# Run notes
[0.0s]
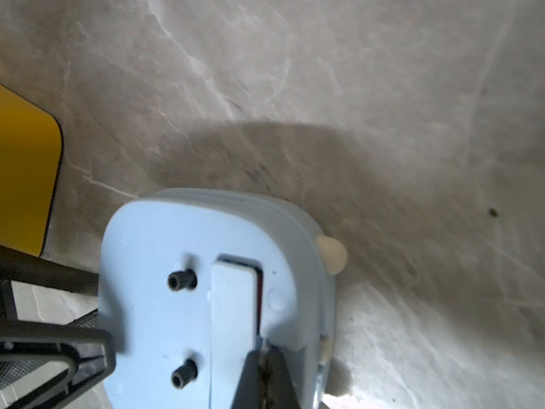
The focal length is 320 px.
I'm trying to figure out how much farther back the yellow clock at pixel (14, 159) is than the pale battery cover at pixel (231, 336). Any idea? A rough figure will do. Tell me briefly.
About 73 mm.
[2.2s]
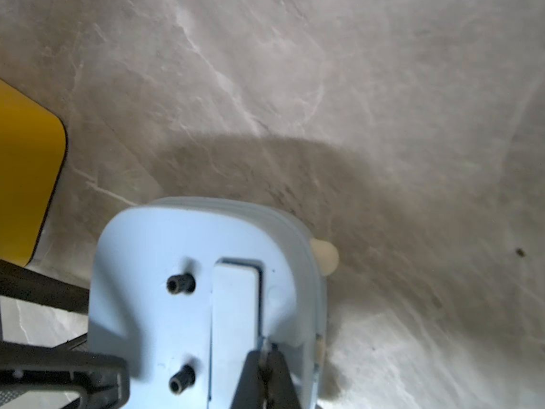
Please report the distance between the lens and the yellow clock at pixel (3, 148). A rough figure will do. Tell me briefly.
Close to 159 mm.
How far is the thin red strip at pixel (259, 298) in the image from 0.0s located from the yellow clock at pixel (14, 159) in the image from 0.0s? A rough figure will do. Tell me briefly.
About 170 mm apart.
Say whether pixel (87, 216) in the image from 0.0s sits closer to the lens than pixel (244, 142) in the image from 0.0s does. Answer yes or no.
no
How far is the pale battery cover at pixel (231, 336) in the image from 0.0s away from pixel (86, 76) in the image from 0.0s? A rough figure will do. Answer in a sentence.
My estimate is 167 mm.
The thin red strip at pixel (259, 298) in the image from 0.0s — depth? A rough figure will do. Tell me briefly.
Somewhere near 99 mm.
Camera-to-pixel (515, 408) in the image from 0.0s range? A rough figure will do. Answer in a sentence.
I'd say 108 mm.
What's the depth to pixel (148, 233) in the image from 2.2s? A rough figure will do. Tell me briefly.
About 115 mm from the camera.
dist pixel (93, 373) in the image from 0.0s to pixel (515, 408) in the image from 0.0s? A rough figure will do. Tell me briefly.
approx 144 mm
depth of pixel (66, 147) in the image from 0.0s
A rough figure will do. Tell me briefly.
About 196 mm from the camera.
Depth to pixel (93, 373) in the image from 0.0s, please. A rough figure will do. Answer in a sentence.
The camera is 120 mm from pixel (93, 373) in the image from 0.0s.
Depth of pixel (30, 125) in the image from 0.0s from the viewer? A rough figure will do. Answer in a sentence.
Pixel (30, 125) in the image from 0.0s sits about 181 mm away.
